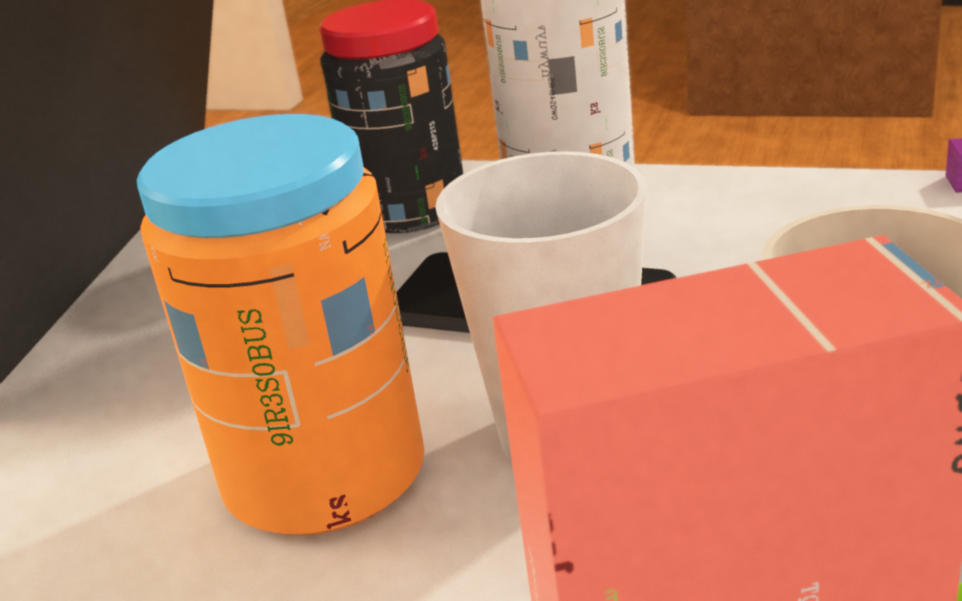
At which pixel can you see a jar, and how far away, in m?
(285, 319), 0.391 m

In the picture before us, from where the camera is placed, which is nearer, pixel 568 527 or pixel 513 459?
pixel 568 527

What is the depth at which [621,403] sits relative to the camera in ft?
0.680

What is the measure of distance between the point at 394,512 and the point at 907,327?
0.275m

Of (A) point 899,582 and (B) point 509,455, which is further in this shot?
(B) point 509,455

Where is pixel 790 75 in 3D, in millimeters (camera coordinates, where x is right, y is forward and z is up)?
(726, 2645, 528)

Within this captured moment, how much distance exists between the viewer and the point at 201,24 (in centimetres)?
74.3

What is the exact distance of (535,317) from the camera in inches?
9.30

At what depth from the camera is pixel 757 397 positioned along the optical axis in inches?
8.38

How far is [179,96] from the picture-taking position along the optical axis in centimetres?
73.7

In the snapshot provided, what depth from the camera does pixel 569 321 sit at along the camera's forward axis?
233 mm

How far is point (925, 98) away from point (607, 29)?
7.308 ft

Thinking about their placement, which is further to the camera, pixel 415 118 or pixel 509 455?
pixel 415 118

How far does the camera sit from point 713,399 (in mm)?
211

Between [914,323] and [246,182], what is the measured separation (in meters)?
0.235

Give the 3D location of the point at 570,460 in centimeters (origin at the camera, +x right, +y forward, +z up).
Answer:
(1.7, 21.1, -3.0)

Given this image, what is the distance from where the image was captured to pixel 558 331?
0.230 m

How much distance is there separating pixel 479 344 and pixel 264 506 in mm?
104
